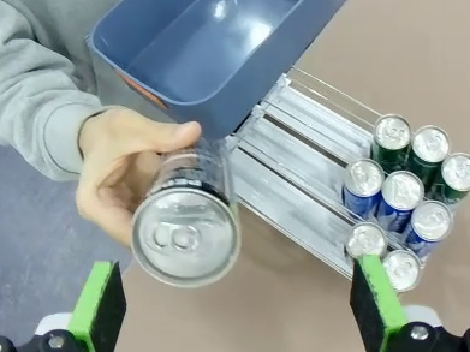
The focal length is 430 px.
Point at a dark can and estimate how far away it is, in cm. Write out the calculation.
Position in the image: (390, 145)
Endpoints: (373, 141), (409, 147)
Span in the image = √((409 - 373)² + (147 - 141)²) = 36 px
Actual span ≈ 4.8 cm
Depth = focal length × actual span / span in the image = 430 × 4.8 / 36 = 57.3 cm
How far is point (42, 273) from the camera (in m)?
1.70
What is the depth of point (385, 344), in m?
0.10
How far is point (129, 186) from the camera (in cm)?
34.5
